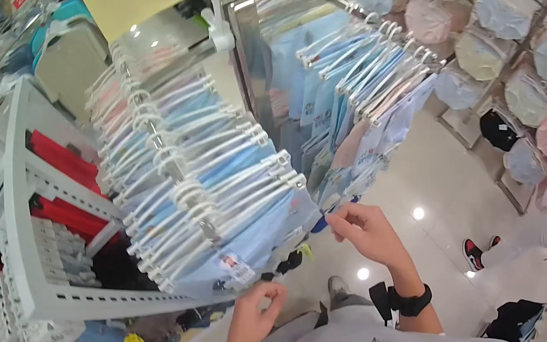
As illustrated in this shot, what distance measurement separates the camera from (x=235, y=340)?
1.111 feet

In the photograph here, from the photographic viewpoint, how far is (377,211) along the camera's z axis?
0.343 meters

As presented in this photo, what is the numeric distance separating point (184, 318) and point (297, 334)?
2.016 feet

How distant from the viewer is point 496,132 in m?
1.170

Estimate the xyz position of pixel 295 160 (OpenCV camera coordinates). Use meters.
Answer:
(0.073, -0.034, 0.859)

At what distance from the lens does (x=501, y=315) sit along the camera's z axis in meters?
0.890

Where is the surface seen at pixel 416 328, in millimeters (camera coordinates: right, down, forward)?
(222, 253, 310)

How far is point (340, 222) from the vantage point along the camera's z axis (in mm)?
350

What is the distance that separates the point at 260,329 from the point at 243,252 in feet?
0.418

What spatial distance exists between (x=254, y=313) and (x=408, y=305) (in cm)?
23.7

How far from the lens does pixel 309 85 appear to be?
50.5cm

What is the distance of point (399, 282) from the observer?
0.327 metres

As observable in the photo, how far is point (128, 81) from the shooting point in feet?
1.209

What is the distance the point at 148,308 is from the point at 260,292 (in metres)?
0.192

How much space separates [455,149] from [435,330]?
5.534 feet

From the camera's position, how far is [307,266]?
4.879 ft

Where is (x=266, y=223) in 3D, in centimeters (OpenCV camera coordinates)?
(-1.1, 7.6, 37.2)
